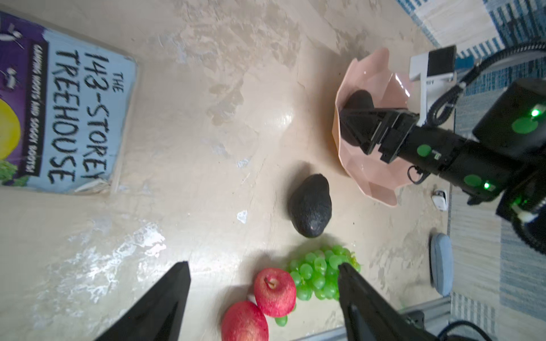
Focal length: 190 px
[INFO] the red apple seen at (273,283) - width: 5.4 cm
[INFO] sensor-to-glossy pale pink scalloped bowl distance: 37.1 cm
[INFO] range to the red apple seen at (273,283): 24.9 cm
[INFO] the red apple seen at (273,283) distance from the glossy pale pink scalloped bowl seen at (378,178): 27.1 cm
